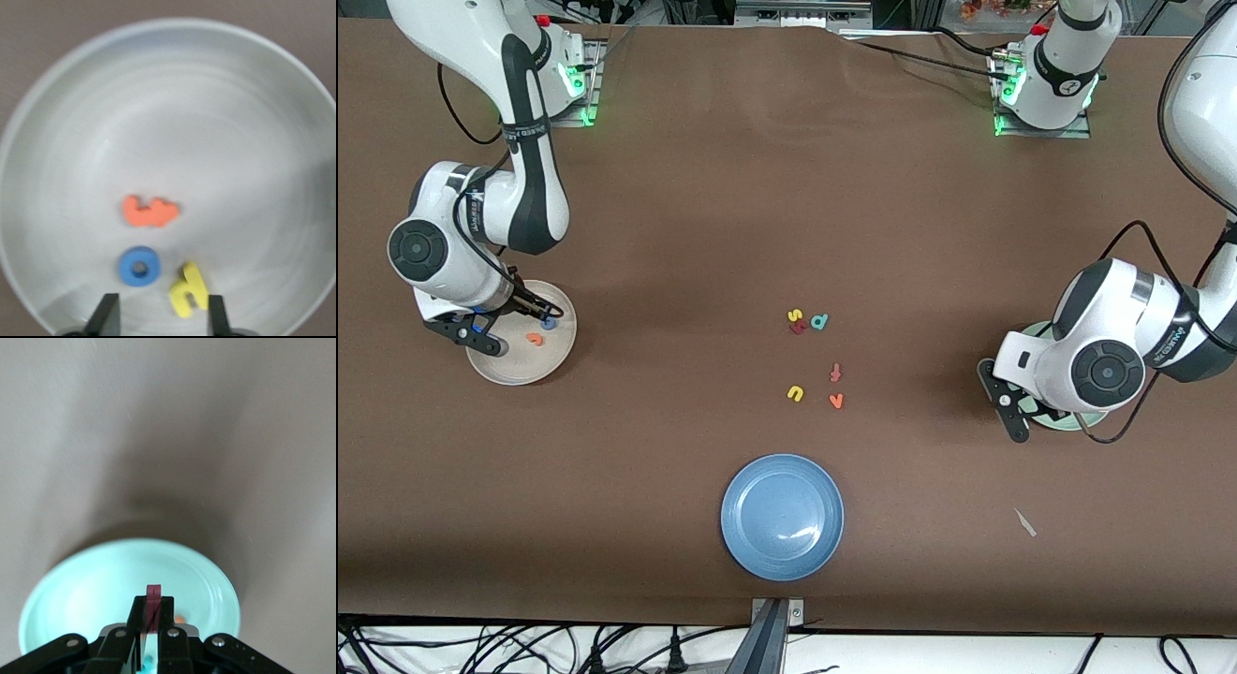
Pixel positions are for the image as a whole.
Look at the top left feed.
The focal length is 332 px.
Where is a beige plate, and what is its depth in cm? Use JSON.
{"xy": [168, 98], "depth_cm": 18.1}
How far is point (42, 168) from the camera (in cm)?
17.5
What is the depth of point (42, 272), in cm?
18.4
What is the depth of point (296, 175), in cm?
19.8
